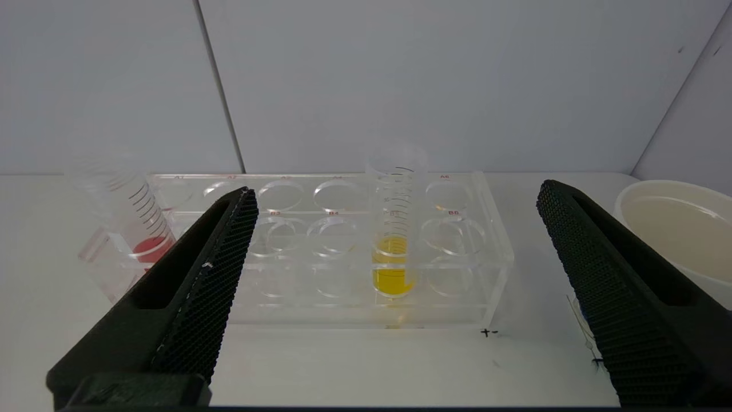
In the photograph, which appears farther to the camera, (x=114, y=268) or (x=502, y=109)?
(x=502, y=109)

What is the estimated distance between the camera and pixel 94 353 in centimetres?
6.6

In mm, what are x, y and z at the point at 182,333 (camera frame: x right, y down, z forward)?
(-38, 25, 75)

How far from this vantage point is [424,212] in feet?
0.770

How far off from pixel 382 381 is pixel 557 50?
28.5cm

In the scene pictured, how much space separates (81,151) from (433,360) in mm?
379

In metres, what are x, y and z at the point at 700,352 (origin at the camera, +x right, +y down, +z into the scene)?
(0.059, 0.025, 0.066)

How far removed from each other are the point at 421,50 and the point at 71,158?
1.163 feet

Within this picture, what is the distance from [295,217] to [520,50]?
22.4 centimetres

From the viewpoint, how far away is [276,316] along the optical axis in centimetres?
25.4

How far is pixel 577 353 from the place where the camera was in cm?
23.6

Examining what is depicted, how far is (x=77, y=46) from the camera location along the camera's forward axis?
0.969ft

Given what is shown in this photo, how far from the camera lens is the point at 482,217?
0.743 ft

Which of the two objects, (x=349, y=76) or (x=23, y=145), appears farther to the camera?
(x=23, y=145)

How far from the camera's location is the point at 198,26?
0.939 feet

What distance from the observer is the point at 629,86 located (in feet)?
1.049

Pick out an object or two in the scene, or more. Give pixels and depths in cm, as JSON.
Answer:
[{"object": "yellow tube", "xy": [395, 229], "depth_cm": 22.9}]

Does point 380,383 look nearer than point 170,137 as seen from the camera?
Yes
